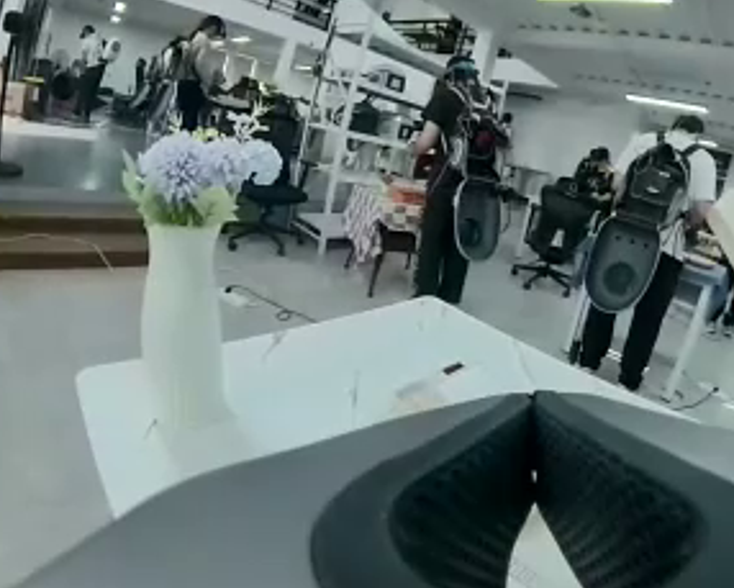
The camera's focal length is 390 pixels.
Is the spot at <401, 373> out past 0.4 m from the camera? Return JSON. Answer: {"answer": true}
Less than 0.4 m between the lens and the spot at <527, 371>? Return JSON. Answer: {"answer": false}
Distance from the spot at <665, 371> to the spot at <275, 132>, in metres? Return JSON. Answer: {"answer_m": 3.43}
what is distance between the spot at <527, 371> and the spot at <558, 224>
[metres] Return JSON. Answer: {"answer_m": 2.69}
